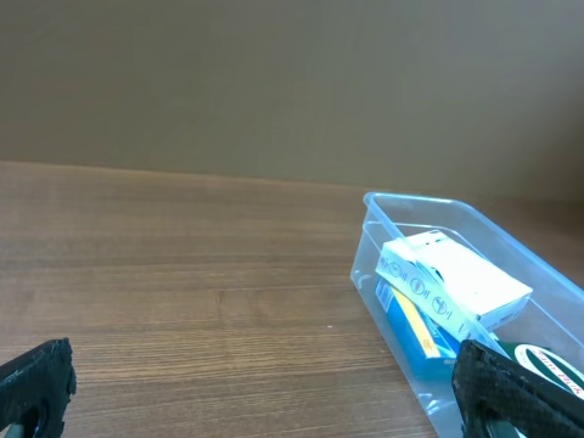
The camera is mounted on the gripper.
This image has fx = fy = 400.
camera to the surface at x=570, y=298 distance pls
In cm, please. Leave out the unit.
33.1
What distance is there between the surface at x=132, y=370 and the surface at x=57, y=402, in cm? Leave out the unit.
22.0
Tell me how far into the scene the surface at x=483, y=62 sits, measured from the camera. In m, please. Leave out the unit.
0.613
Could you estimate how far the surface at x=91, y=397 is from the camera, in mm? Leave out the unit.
258
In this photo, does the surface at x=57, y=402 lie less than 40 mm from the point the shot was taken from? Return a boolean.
False
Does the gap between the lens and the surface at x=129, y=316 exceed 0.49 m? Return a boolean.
False
